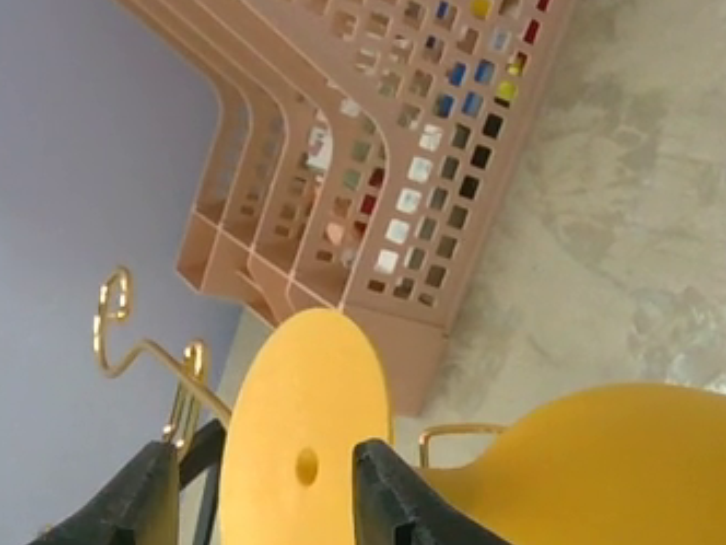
Checking: how far is the surface at (33, 51) from my camera right now? Measure in meters.
=> 0.778
Please report the distance between the lens and the surface at (705, 53). Measure in meters.
=> 0.486
what depth is the surface at (576, 349) at
Measure in meters.
=> 0.507
